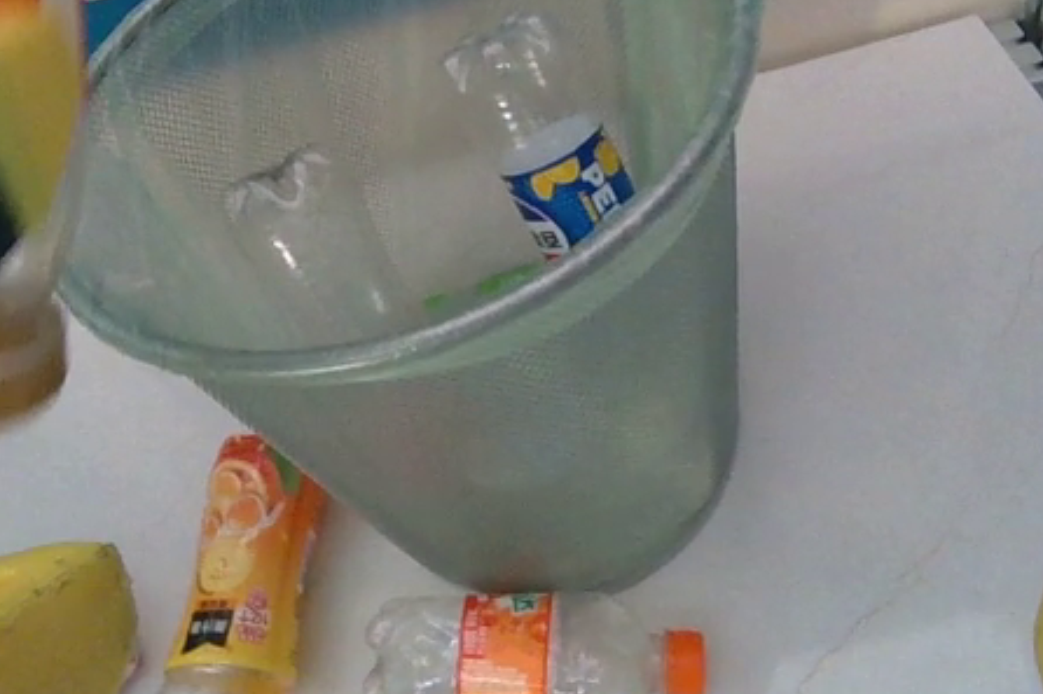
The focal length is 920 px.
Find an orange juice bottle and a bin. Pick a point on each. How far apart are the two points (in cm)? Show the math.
Orange juice bottle: at (237, 604), depth ≈ 44.8 cm
Bin: at (508, 384), depth ≈ 28.7 cm
Difference across the image ≈ 19.3 cm
Depth difference = 44.8 - 28.7 = 16.1 cm
Distance = √(difference across the image² + depth difference²) = √(19.3² + 16.1²) = 25.1 cm
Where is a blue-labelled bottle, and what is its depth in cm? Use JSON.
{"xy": [571, 185], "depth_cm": 43.2}
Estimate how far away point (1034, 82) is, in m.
0.65
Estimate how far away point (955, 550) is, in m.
0.45
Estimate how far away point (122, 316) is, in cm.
28.5
